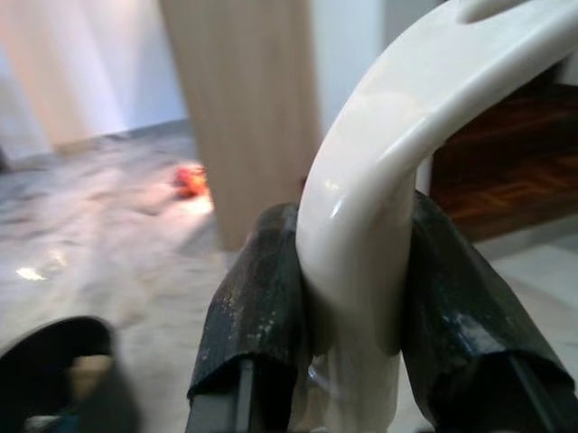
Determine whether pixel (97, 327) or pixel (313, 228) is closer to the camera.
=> pixel (313, 228)
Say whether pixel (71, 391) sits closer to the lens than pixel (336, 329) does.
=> No
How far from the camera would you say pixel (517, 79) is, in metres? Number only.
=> 0.075
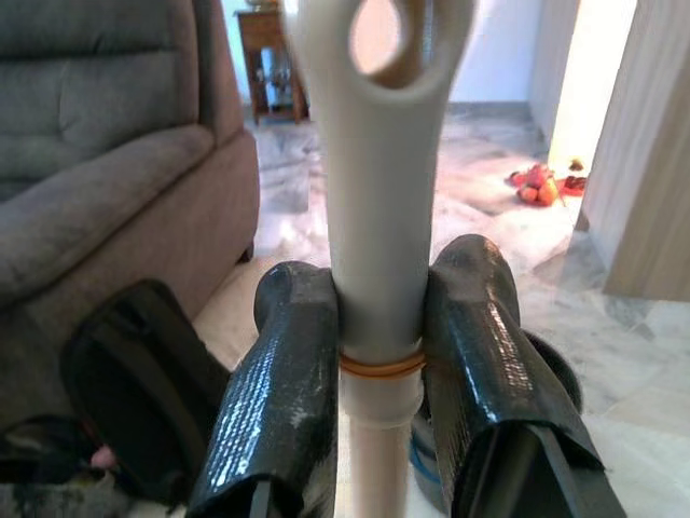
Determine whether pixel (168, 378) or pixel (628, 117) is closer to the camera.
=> pixel (168, 378)
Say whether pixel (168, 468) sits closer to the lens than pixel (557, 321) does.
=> Yes
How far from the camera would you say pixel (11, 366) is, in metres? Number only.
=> 0.782
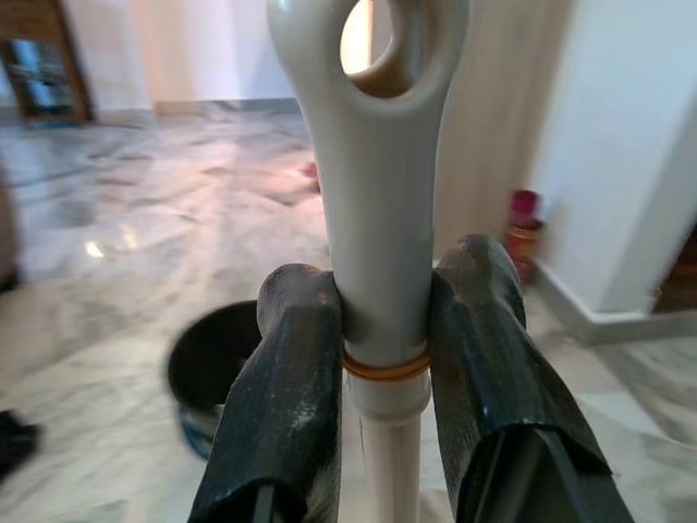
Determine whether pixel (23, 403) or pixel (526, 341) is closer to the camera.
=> pixel (526, 341)
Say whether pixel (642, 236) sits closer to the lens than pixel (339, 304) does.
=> No
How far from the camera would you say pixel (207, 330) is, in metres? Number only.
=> 0.850
